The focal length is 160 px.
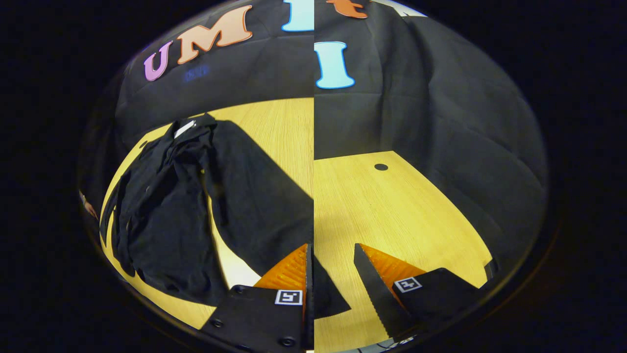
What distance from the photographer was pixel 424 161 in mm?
776

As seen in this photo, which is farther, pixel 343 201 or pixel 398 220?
pixel 343 201

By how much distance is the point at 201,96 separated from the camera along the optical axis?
1.748ft

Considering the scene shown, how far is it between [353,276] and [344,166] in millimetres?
466

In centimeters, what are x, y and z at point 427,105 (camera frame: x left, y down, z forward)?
(-62.8, -52.4, 57.3)

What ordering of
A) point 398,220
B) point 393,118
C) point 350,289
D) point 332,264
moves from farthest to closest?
1. point 393,118
2. point 398,220
3. point 332,264
4. point 350,289

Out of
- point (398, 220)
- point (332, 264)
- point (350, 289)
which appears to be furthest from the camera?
point (398, 220)

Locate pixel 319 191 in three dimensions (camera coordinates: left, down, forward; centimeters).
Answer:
(-2.9, -0.2, 49.9)

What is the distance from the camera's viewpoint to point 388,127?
25.62 inches

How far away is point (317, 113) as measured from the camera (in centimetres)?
62.2

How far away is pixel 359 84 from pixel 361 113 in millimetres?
157

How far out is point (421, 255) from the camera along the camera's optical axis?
250mm

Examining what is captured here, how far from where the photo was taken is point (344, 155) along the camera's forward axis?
2.426 feet

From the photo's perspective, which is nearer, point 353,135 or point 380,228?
point 380,228

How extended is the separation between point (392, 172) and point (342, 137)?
29.5 cm

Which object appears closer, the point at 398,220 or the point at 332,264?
the point at 332,264

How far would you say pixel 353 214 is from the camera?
39.1cm

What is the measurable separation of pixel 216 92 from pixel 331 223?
834 millimetres

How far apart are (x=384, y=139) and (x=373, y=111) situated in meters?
0.169

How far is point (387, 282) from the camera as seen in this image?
70 mm

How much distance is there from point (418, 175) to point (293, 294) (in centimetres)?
59.4

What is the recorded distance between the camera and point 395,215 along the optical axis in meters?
0.359

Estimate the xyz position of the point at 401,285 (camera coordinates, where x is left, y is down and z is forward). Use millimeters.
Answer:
(-46, 53, 58)
